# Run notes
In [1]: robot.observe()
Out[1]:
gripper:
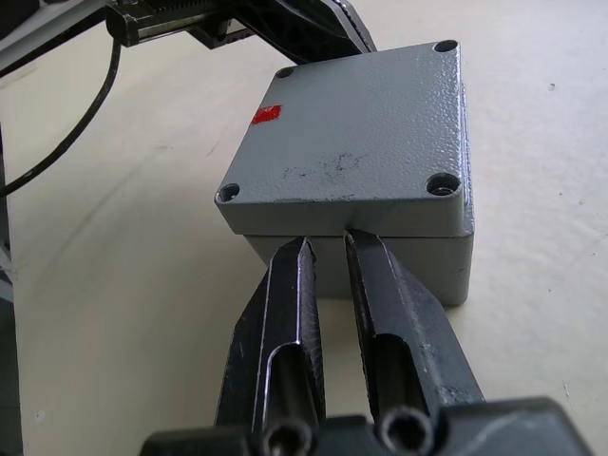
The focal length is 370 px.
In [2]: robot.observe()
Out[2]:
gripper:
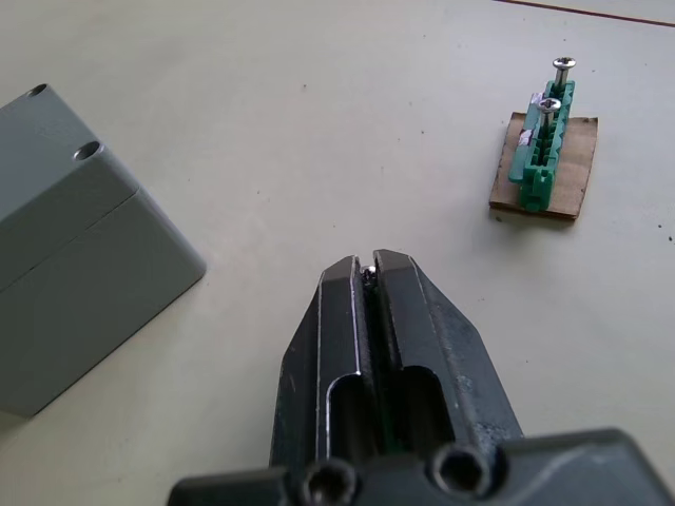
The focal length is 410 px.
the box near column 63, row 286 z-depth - 112 mm.
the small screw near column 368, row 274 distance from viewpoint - 93 mm.
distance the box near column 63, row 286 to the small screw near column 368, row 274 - 85 mm.
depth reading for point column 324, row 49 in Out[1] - 151 mm.
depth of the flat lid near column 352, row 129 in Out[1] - 114 mm.
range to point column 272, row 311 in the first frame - 74 mm.
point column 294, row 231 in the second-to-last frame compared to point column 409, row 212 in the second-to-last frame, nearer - Point column 409, row 212 in the second-to-last frame.
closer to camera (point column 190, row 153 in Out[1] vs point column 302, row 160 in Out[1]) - Point column 302, row 160 in Out[1].
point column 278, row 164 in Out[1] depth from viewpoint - 113 mm.
